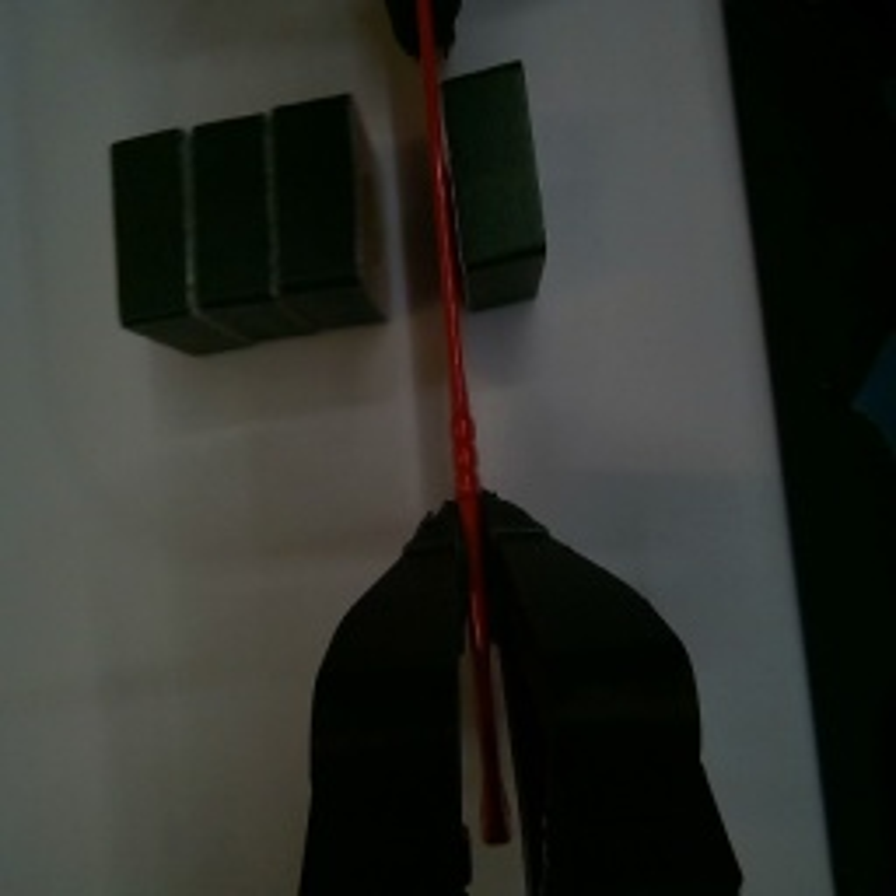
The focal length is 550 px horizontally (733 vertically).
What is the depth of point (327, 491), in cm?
15.2
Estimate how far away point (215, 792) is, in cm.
15.2
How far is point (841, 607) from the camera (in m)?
0.139
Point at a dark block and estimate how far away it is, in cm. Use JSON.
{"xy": [488, 113], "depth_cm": 12.3}
